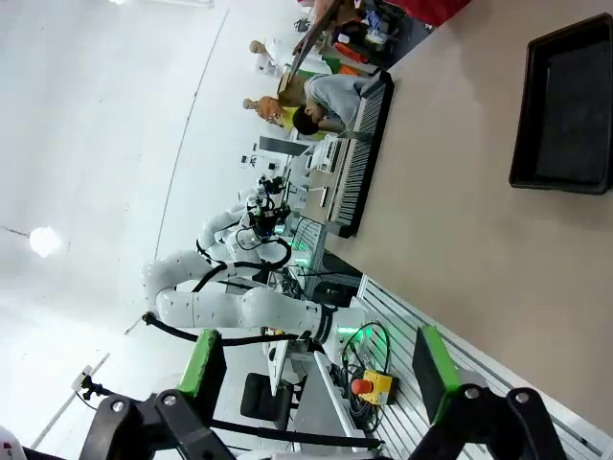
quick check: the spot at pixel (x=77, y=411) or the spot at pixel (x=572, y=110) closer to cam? The spot at pixel (x=572, y=110)
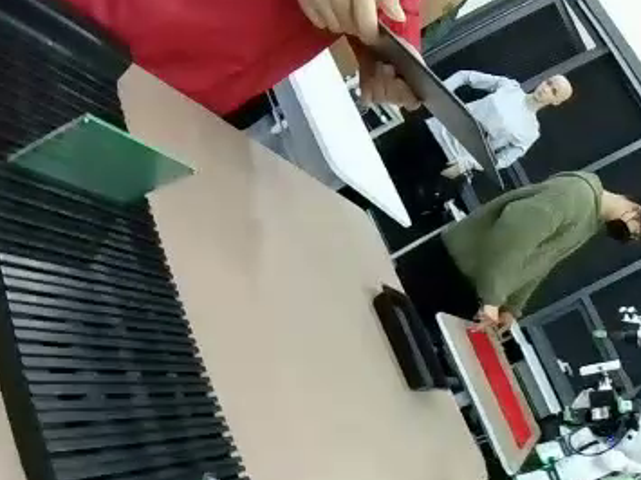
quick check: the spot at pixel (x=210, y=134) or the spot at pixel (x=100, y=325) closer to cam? The spot at pixel (x=100, y=325)
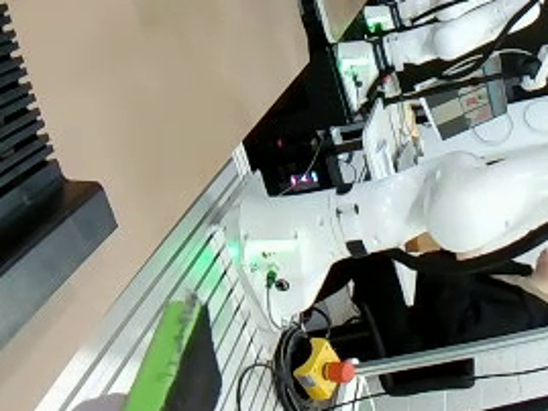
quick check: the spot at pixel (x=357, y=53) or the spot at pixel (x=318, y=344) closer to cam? The spot at pixel (x=318, y=344)
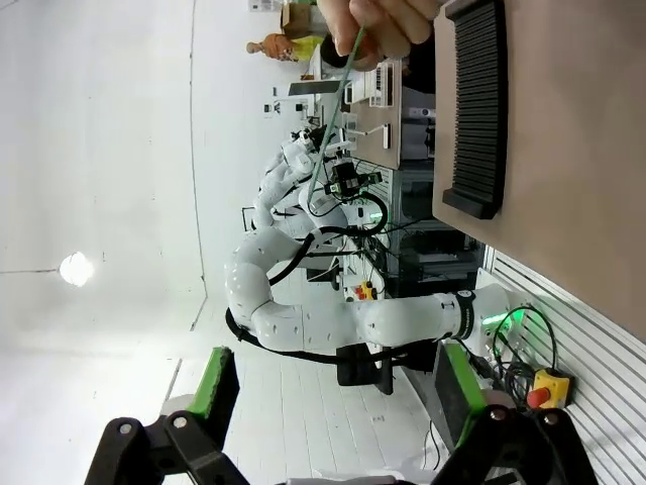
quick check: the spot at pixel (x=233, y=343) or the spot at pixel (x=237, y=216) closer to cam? The spot at pixel (x=233, y=343)
